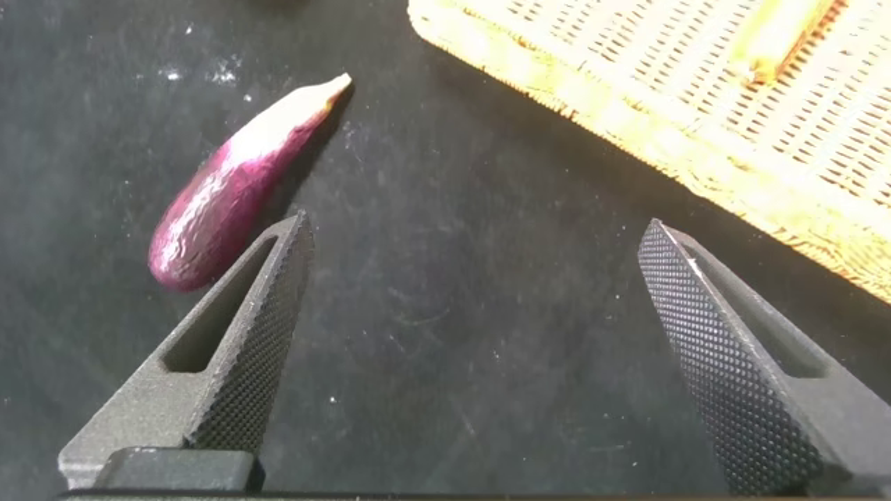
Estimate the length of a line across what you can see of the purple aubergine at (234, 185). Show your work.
Physical size ≈ 14.9 cm
Endpoints: (168, 286), (300, 87)
Size in pixels = sqrt((300 - 168)^2 + (286 - 87)^2) = 239 px
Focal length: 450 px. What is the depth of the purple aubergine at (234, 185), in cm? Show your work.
Distance = focal length * physical size / size in pixels = 450 * 14.9 / 239 = 28.1 cm
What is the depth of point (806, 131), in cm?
24.2
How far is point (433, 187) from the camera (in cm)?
28.4
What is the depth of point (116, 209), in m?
0.33
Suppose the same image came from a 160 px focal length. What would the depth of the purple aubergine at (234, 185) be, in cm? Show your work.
Distance = focal length * physical size / size in pixels = 160 * 14.9 / 239 = 10.0 cm
